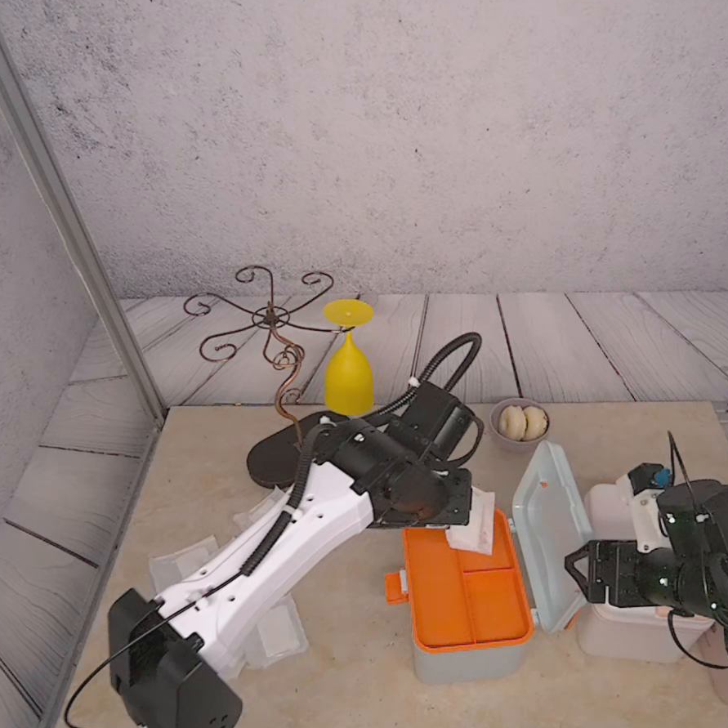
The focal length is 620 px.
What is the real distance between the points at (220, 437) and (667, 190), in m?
0.884
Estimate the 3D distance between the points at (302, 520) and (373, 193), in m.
0.642
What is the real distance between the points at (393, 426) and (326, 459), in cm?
9.4
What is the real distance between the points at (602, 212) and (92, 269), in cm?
82.2
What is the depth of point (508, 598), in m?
0.844
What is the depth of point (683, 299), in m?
1.090
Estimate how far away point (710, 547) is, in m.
0.527
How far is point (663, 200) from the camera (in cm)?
95.1
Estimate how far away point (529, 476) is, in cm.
87.1
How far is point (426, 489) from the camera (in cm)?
62.5
